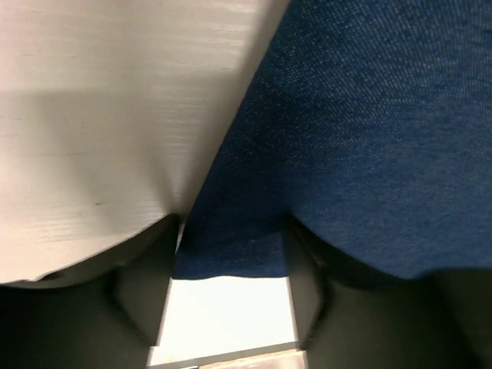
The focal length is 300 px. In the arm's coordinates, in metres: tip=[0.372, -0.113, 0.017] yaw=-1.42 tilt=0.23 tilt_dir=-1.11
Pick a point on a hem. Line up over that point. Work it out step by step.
Hem: pixel (231, 262)
Going straight down, the gripper lands at: (229, 221)
Error right in the picture ≈ -0.001 m
Error up in the picture ≈ -0.028 m
Picture right, in the arm's axes = (cos(yaw), sin(yaw)) = (cos(-1.42), sin(-1.42)) = (0.150, -0.989)
Picture up, in the arm's axes = (-sin(yaw), cos(yaw)) = (0.989, 0.150)
Move = error right * picture right + error up * picture up = -0.001 * (0.150, -0.989) + (-0.028) * (0.989, 0.150) = (-0.028, -0.003) m
New position = tip + move = (0.372, -0.113) + (-0.028, -0.003) = (0.344, -0.116) m
Distance to move = sqrt((-0.028)^2 + (-0.003)^2) = 0.028 m
Lined up already (within 0.02 m)? 0.028 >= 0.02, so no
